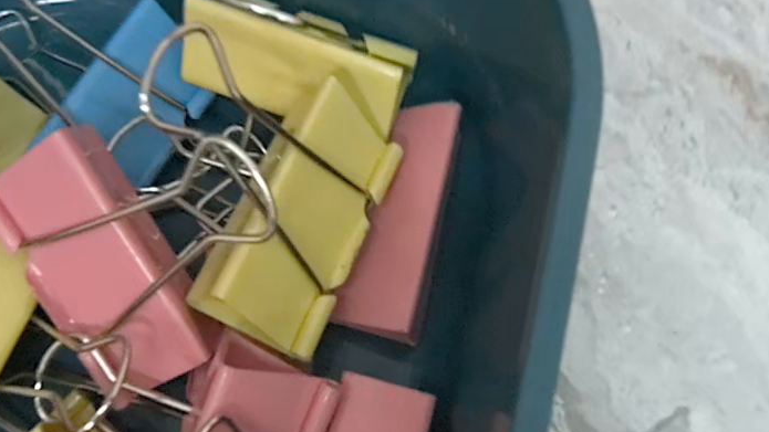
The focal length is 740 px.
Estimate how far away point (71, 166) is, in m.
0.14
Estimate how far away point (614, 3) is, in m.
0.20
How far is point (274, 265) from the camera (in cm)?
15.1
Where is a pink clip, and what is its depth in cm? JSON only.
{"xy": [381, 304], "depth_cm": 16.2}
